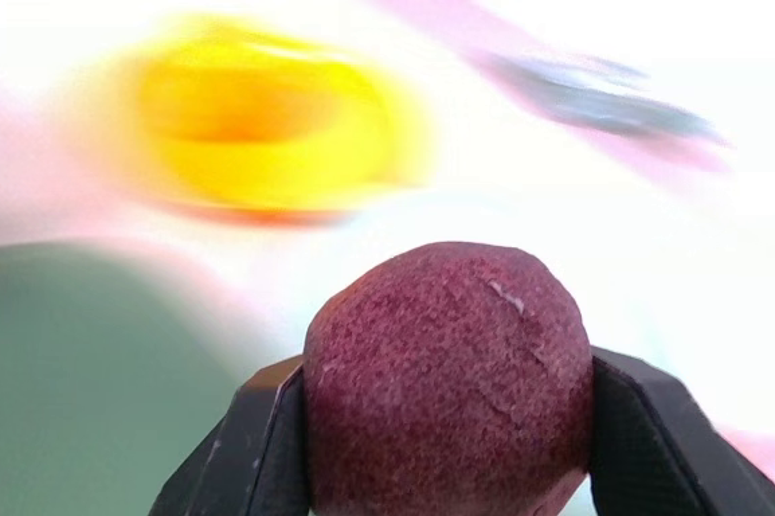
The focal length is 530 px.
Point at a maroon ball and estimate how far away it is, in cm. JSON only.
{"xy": [449, 368], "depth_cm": 7.7}
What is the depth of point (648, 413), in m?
0.07
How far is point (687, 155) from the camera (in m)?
0.43
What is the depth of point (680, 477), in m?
0.06
